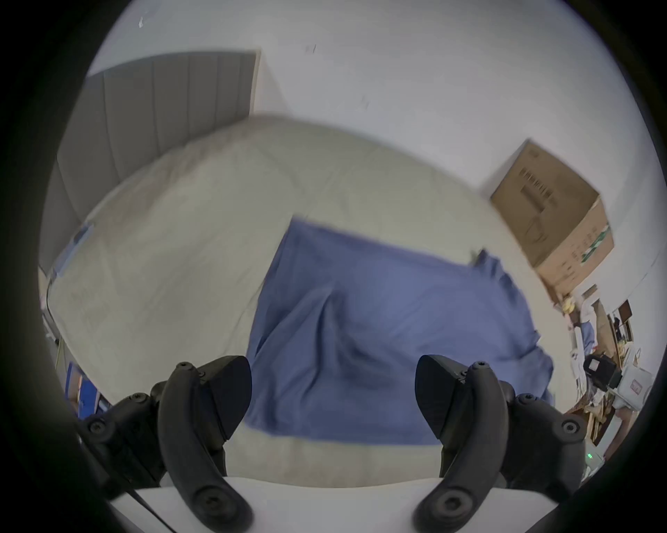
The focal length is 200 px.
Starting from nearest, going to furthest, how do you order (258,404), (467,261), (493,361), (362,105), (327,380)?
(258,404)
(327,380)
(493,361)
(467,261)
(362,105)

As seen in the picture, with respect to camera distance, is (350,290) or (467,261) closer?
(350,290)

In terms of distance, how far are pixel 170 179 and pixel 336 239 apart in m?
0.440

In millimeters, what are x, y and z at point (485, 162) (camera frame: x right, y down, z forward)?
(872, -600, 803)

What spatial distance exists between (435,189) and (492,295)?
0.511 m

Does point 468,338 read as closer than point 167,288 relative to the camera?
No

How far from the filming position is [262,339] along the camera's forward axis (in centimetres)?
21.8

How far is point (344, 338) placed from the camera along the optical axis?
0.810ft

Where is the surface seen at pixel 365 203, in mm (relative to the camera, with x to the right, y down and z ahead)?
(76, -155, 460)

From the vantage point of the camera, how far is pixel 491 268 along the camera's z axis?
44.4 centimetres

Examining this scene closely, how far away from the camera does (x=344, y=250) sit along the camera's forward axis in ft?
1.129

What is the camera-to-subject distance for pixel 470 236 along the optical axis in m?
0.557

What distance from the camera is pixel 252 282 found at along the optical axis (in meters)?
0.259

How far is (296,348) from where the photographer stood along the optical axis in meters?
0.223

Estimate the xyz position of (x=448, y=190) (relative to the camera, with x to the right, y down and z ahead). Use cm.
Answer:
(54.1, -36.4, 78.6)

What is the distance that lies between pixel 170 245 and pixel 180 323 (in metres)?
0.141

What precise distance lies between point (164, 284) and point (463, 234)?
75.2cm

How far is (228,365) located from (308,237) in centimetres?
28.1

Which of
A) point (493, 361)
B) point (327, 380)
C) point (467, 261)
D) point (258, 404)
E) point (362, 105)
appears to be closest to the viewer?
point (258, 404)

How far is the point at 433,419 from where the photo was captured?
0.221ft

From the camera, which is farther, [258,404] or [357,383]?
[357,383]

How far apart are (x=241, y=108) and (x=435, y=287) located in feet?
3.578

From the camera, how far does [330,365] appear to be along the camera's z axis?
222 millimetres
